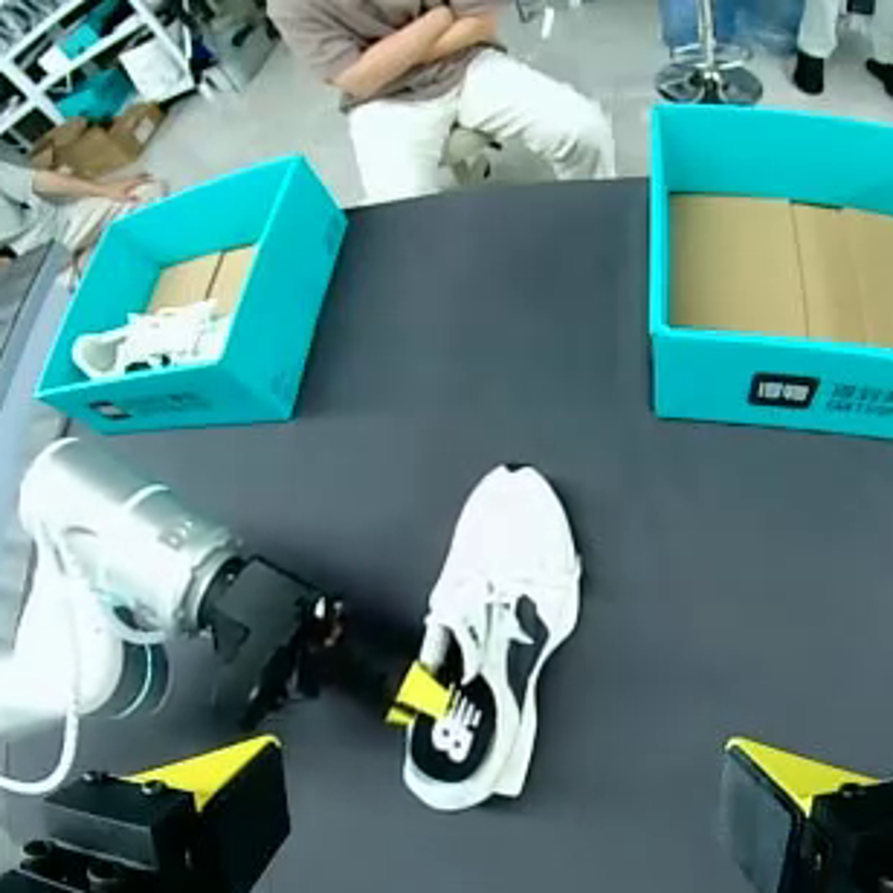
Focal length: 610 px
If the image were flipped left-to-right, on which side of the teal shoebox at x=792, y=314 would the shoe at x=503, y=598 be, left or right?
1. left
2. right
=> 2.
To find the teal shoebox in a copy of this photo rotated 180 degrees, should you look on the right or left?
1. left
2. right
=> 1.
